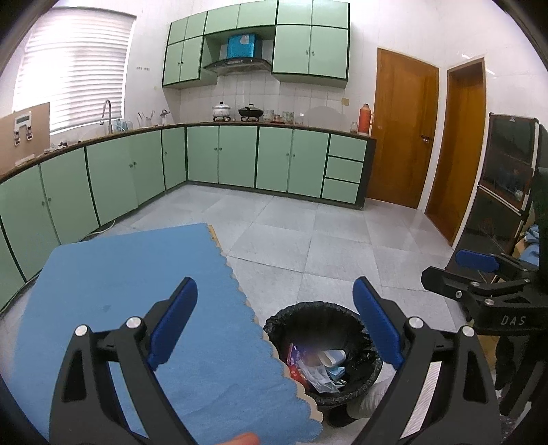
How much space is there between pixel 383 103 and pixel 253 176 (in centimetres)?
187.3

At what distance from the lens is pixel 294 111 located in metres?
2.362

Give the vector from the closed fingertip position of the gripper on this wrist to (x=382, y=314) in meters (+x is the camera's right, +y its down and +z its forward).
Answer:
(0.049, 0.007, -0.049)

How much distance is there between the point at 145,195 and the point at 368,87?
111.04 inches

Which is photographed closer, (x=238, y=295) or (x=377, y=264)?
(x=238, y=295)

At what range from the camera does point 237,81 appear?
2326 millimetres

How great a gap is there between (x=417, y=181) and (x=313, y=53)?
2065 millimetres

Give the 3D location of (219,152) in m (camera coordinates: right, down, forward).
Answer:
(-0.648, -0.827, 2.256)

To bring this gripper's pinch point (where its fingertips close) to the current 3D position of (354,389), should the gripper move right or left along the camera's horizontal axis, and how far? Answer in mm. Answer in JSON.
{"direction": "right", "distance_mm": 202}

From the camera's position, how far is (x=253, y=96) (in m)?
2.376

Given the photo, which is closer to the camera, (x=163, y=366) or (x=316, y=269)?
(x=163, y=366)

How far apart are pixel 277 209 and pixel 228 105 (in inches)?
66.25

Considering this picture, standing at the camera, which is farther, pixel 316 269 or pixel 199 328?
pixel 316 269

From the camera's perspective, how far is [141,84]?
69.43 inches

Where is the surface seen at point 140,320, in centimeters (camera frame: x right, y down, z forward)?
(-5.8, 4.1, 7.0)

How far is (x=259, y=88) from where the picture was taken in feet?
7.593

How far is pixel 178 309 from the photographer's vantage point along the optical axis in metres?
0.091

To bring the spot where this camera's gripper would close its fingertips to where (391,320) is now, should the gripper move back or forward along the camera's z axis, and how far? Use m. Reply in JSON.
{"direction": "back", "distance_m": 0.054}

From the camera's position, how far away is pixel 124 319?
270 millimetres

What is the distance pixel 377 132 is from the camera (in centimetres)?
223.4

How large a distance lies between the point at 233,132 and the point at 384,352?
2364 mm

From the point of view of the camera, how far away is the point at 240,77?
2.293 metres

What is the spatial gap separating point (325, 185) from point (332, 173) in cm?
14.2

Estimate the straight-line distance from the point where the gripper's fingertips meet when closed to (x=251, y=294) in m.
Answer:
0.971

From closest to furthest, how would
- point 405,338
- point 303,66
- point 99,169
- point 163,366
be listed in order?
point 405,338 → point 163,366 → point 99,169 → point 303,66

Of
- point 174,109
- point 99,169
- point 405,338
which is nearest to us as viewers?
point 405,338

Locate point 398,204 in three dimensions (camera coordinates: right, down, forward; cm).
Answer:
(166.6, -27.0, 253.0)
